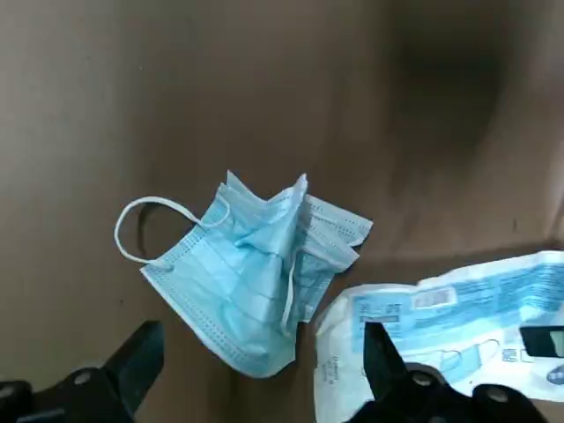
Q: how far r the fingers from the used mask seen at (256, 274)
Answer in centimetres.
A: 3.6
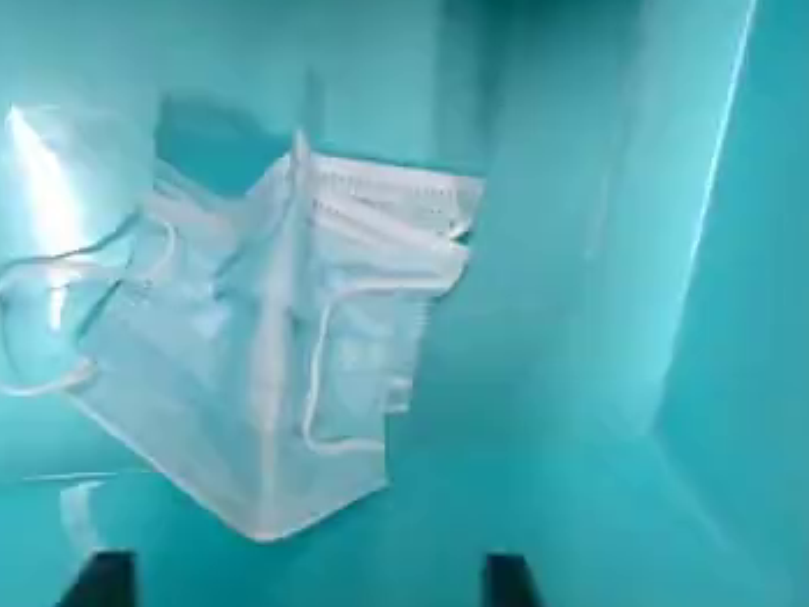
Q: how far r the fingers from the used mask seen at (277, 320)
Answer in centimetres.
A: 11.0
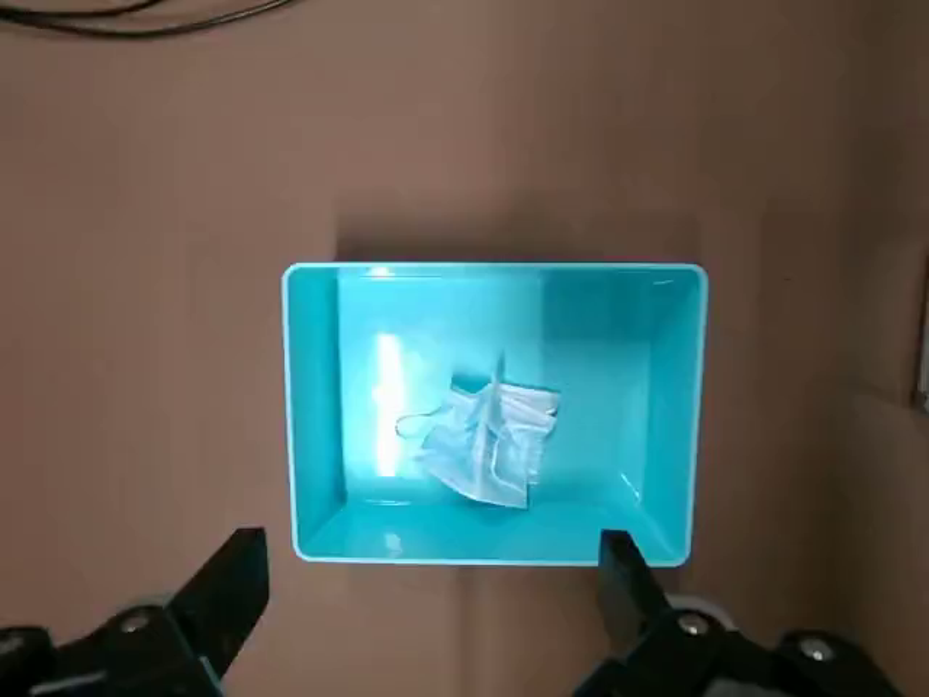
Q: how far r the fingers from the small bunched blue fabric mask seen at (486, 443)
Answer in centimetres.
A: 33.5
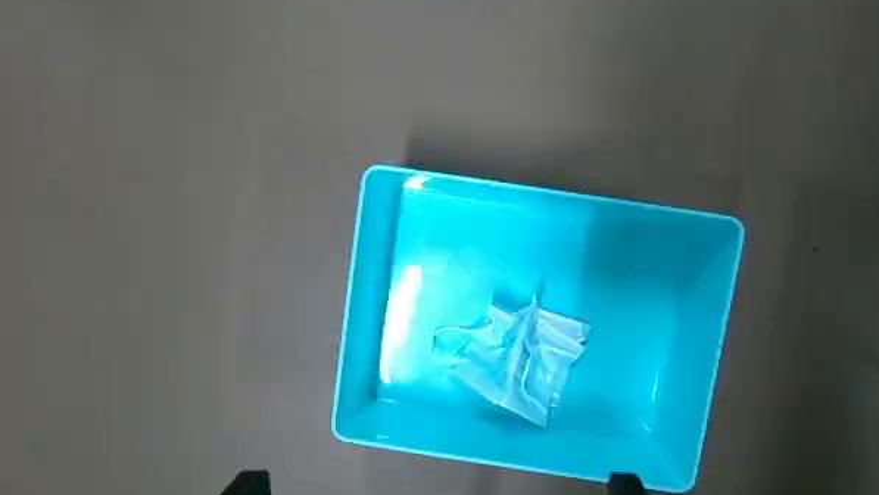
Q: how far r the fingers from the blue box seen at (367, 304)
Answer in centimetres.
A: 39.5
